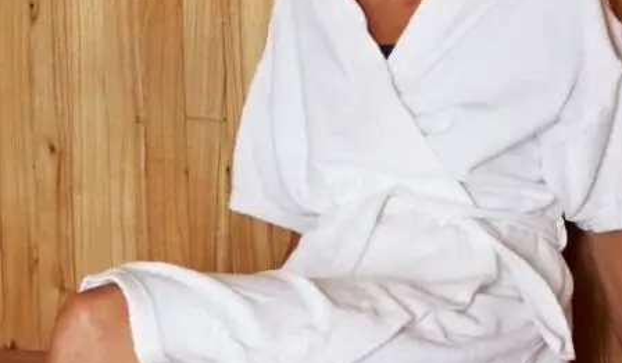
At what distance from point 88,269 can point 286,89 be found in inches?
27.8

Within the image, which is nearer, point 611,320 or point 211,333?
point 211,333

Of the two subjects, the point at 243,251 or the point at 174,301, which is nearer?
the point at 174,301

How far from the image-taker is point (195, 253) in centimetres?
259

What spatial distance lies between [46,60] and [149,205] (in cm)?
34

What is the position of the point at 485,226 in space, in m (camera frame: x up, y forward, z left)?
(-0.06, 1.93, -0.23)

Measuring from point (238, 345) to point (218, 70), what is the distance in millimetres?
1009

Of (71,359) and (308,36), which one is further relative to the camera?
(308,36)

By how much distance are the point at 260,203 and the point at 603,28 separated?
60 centimetres

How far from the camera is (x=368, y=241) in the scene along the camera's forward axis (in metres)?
1.90

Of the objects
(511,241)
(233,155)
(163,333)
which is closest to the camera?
(163,333)

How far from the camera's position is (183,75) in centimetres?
256

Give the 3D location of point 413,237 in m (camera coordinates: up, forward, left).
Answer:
(-0.07, 1.90, -0.13)

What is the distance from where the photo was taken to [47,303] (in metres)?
2.73

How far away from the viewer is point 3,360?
2.69 metres

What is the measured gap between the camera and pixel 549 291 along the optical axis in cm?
188

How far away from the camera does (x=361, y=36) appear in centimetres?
204

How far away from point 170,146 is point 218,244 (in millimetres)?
194

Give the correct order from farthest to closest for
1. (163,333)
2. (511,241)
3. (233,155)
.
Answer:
(233,155), (511,241), (163,333)

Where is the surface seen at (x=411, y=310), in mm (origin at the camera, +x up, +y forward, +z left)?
(-150, 1709, -118)

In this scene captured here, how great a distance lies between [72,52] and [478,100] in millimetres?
961

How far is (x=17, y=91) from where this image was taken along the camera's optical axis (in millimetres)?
2710

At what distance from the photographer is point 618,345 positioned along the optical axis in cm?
227
